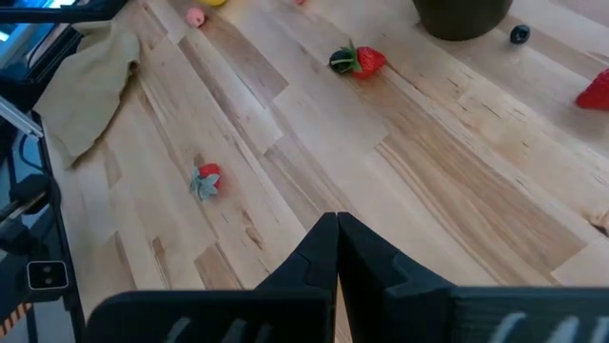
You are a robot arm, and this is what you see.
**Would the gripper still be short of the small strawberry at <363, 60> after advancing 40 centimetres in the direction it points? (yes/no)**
No.

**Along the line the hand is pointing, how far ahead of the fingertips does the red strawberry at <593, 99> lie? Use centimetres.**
14.8

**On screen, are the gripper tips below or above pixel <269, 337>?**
Above.

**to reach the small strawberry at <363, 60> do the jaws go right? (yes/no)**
Yes.

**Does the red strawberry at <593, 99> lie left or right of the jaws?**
right

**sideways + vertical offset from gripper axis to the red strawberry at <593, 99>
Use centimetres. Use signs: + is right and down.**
(20.9, -2.5)

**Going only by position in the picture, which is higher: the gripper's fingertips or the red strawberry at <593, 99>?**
The red strawberry at <593, 99>.

